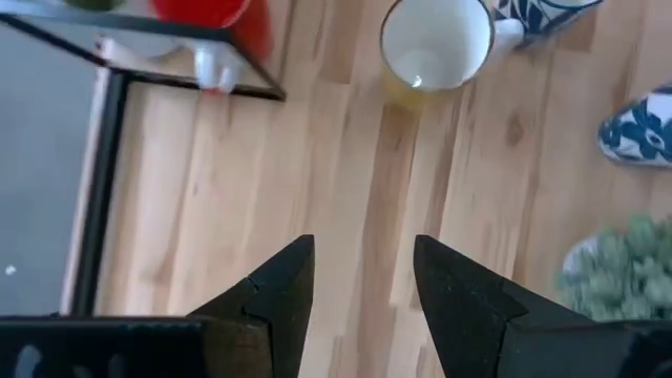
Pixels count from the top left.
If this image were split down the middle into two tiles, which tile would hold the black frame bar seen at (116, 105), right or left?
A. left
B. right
A
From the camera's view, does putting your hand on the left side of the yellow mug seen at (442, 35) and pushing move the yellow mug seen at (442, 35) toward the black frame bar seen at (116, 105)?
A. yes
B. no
B
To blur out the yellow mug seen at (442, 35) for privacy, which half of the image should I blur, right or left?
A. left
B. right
B
